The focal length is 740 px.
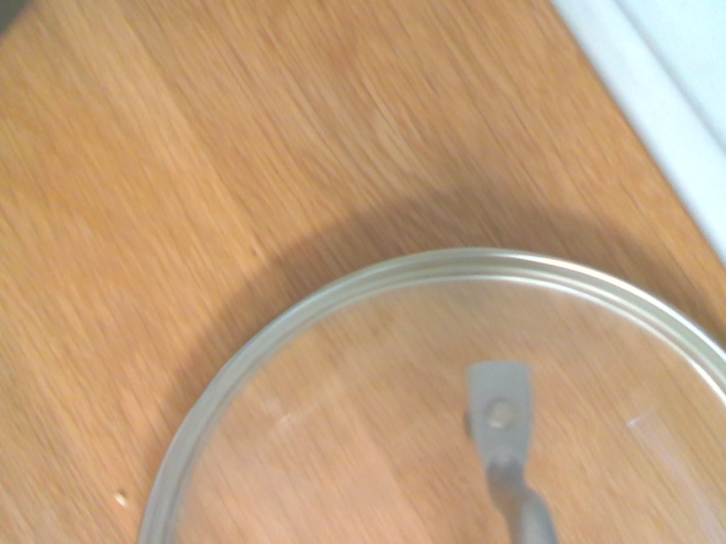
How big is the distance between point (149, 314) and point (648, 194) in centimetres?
13.4

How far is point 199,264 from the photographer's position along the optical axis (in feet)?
0.623

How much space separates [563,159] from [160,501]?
0.134 meters

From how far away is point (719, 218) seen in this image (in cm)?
20.0

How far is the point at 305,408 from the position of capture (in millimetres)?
186

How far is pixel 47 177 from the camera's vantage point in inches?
7.53

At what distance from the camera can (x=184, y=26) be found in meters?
0.198

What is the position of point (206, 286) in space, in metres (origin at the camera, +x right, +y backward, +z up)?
(-0.040, -0.189, -0.004)

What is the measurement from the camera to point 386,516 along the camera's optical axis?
0.603 ft

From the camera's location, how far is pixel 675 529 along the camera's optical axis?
18.7 centimetres

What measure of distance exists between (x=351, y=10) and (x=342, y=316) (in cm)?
8.2

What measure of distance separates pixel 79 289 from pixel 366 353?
74 mm

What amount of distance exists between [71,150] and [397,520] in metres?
0.125

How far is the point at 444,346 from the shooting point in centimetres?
18.9

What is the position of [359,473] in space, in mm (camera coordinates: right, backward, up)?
(-1, -185, -50)

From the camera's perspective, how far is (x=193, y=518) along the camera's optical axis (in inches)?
7.13

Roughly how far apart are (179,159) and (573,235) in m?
0.105

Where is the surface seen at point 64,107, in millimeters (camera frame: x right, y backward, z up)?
(-77, -194, 43)
